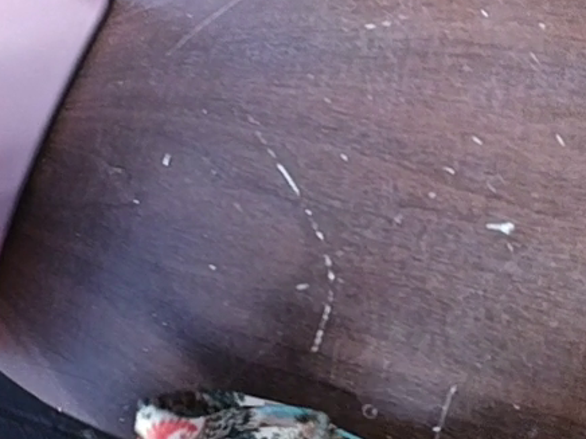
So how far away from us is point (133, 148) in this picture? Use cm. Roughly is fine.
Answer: approximately 18 cm
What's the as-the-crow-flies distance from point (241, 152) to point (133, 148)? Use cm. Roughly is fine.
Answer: approximately 7 cm
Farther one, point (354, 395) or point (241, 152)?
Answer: point (241, 152)
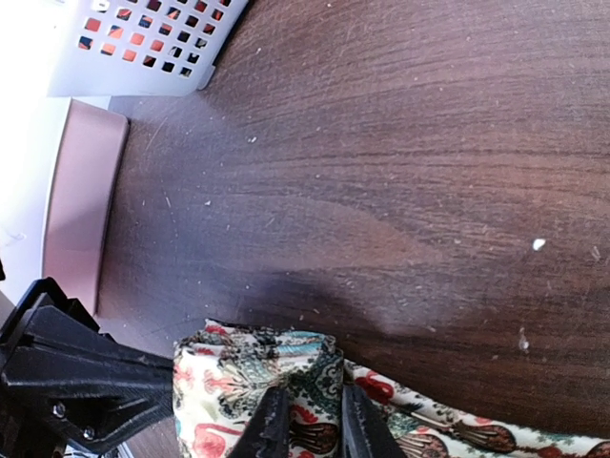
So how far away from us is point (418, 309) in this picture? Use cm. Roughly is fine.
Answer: approximately 9 cm
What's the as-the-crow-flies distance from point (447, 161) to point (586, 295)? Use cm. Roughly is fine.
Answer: approximately 5 cm
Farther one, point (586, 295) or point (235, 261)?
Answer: point (235, 261)
